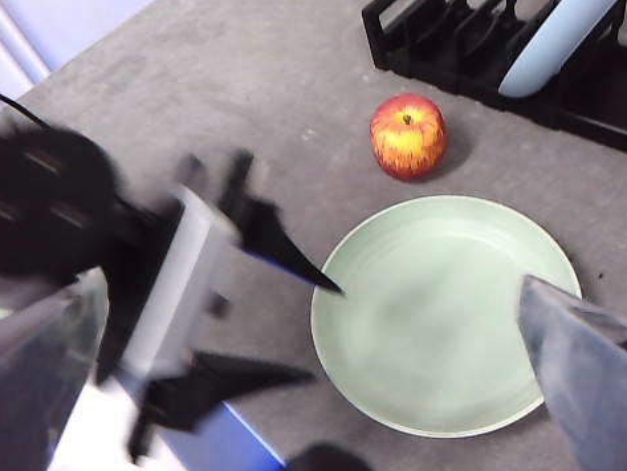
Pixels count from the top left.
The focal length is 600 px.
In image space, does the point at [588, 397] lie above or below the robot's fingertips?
Below
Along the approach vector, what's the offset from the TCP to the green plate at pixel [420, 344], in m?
0.263 meters
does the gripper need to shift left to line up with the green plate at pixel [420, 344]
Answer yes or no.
No
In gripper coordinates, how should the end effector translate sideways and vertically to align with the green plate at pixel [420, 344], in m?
Right by 0.081 meters / down by 0.212 meters
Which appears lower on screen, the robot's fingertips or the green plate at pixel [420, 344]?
The green plate at pixel [420, 344]
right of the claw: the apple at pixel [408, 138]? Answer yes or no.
Yes
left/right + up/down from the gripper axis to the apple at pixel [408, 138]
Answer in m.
Right by 0.083 meters / down by 0.086 meters
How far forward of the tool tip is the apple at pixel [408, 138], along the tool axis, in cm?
38.2 centimeters
